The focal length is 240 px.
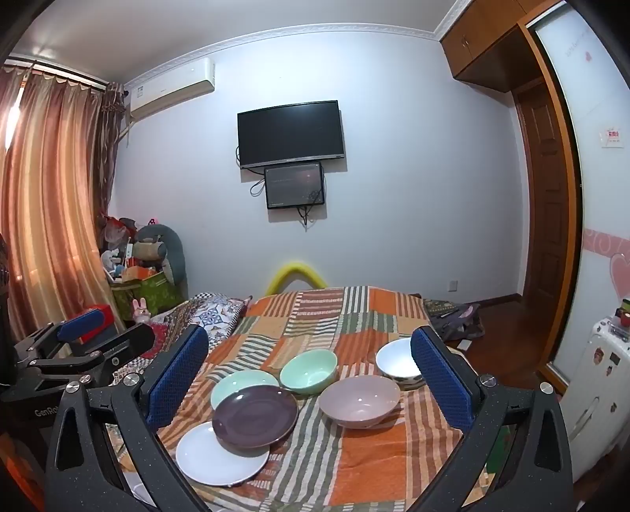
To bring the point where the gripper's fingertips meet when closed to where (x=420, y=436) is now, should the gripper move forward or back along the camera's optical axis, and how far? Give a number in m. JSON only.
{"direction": "forward", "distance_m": 0.164}

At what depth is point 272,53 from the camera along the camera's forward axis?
1404 millimetres

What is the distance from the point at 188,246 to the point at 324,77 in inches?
66.59

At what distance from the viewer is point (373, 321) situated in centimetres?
76.5

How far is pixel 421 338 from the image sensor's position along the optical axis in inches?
4.06

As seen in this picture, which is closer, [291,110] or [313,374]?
[313,374]

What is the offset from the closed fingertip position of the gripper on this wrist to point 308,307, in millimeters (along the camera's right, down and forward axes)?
(-1, 146, 835)

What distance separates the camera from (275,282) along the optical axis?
5.788 feet

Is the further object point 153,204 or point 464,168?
point 153,204

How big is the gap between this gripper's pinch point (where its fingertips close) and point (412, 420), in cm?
37.8

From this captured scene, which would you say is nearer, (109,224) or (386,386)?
(386,386)

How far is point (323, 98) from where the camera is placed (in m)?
1.487

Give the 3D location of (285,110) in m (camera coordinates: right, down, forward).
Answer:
(-0.159, -1.055, 1.463)

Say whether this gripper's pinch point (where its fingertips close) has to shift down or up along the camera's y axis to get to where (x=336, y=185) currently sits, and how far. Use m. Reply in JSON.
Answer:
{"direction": "up", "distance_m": 0.568}

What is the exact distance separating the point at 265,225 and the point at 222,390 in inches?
51.59

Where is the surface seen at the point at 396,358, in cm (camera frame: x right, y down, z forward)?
(21.3, 23.3, 52.8)

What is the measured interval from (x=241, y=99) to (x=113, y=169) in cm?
138.1

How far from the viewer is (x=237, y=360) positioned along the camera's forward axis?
0.677 meters

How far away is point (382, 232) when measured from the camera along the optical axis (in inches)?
66.13

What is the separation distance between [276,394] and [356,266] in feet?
4.421

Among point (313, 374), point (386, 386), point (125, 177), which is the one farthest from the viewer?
point (125, 177)

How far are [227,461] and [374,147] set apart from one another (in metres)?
1.822

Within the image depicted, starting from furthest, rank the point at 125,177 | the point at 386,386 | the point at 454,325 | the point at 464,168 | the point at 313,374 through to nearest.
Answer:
the point at 125,177
the point at 464,168
the point at 454,325
the point at 313,374
the point at 386,386

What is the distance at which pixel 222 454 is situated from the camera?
1.139 feet

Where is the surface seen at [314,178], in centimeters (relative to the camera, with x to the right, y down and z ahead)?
(3.7, -55.6, 155.5)

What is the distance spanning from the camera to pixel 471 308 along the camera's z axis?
1377 mm

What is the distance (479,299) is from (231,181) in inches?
90.42
